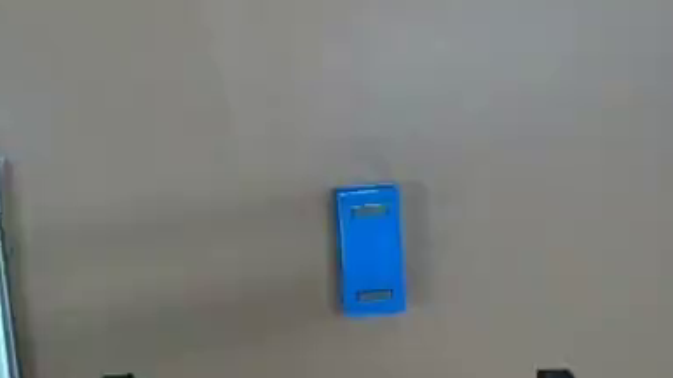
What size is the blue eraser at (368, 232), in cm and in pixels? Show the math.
Real size ≈ 11.0 cm
Opposite edges: (366, 185), (374, 314)
Apparent size = sqrt((374 - 366)^2 + (314 - 185)^2) = 129 px
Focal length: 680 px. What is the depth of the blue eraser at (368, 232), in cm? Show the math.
Depth = focal length * real size / apparent size = 680 * 11.0 / 129 = 58.0 cm
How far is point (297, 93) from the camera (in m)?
0.590
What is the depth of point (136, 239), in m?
0.590
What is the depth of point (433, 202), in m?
0.597
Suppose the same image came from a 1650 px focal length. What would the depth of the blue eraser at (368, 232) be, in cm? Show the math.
Depth = focal length * real size / apparent size = 1650 * 11.0 / 129 = 140.7 cm
